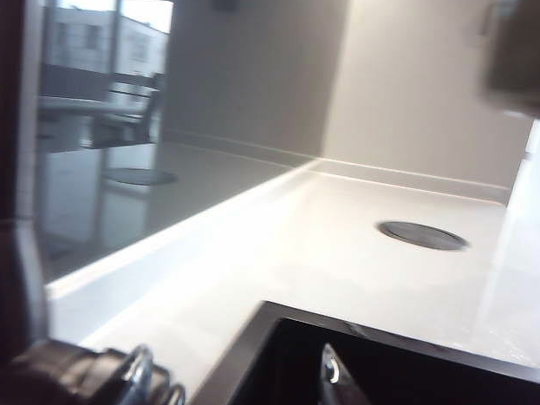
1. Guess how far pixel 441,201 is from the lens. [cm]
approx. 112 cm
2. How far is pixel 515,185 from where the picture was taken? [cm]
approx. 118 cm
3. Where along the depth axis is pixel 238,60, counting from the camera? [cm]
approx. 55 cm
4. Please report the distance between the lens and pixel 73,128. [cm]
approx. 29 cm
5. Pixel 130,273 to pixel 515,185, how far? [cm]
approx. 119 cm
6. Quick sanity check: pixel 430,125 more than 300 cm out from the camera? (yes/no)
no
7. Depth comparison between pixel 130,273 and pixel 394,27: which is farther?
pixel 394,27
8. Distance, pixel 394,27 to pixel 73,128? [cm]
approx. 114 cm
